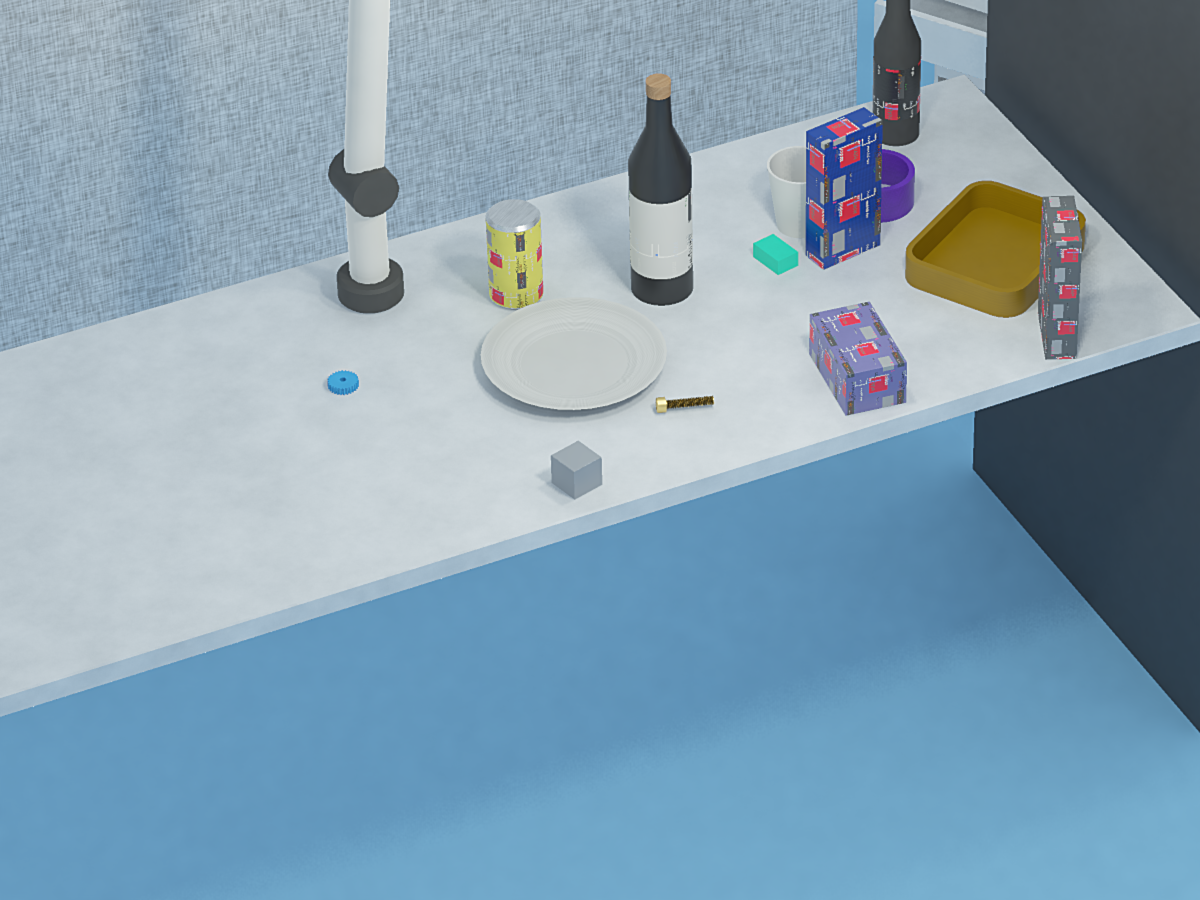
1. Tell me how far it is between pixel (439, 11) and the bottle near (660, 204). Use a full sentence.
The straight-line distance between pixel (439, 11) and the bottle near (660, 204) is 0.60 m.
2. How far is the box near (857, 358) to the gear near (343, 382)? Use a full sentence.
Going straight from the box near (857, 358) to the gear near (343, 382) covers 0.61 m.
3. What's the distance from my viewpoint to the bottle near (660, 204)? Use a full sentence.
In this image, the depth of the bottle near (660, 204) is roughly 5.60 m.
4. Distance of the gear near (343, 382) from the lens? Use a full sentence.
From the lens, the gear near (343, 382) is about 5.57 m away.
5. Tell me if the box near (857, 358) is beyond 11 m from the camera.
No.
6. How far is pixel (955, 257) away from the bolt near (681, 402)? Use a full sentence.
The direct distance between pixel (955, 257) and the bolt near (681, 402) works out to 0.45 m.
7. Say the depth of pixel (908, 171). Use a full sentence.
The camera depth at pixel (908, 171) is 5.83 m.
